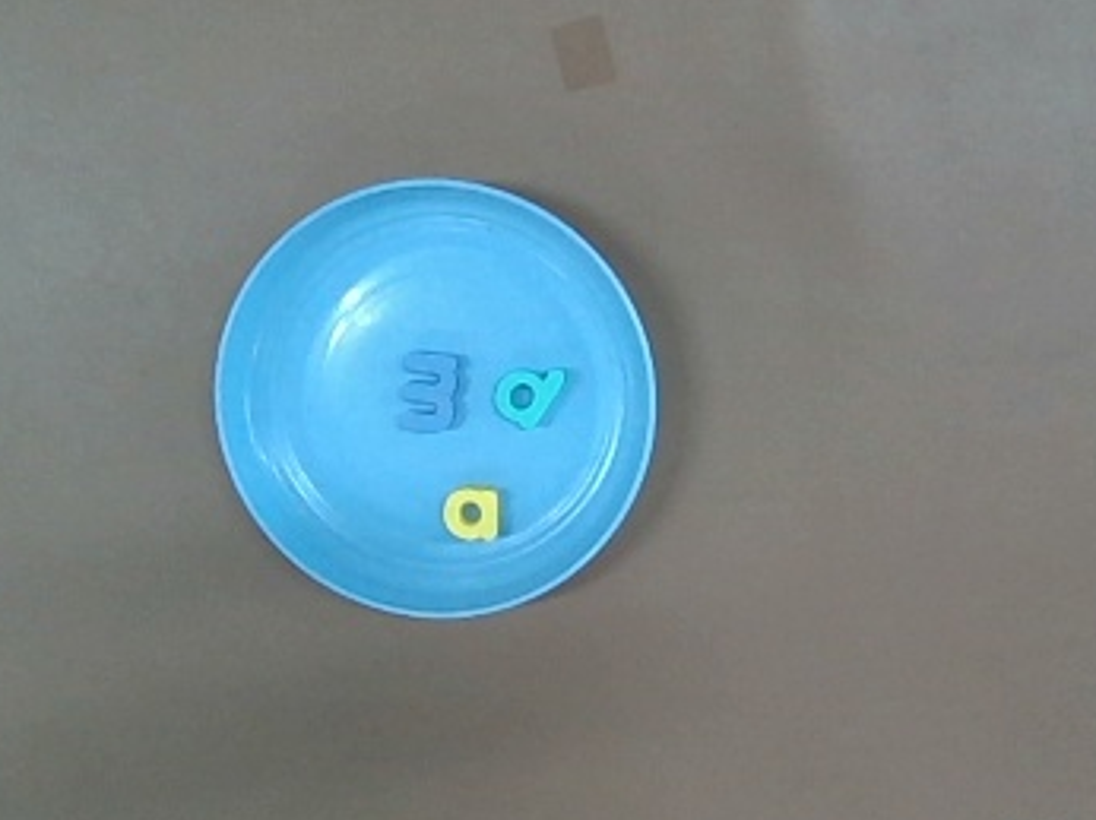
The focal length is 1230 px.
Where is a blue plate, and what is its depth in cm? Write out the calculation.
Position in the image: (435, 387)
Edge pixels: (216, 398), (654, 398)
Size in the image = 654 - 216 = 438 px
Actual size ≈ 19.5 cm
Depth = focal length · actual size / size in the image = 1230 · 19.5 / 438 = 54.8 cm
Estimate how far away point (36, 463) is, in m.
0.576
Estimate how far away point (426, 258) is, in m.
0.561
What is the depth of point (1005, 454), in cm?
57.6
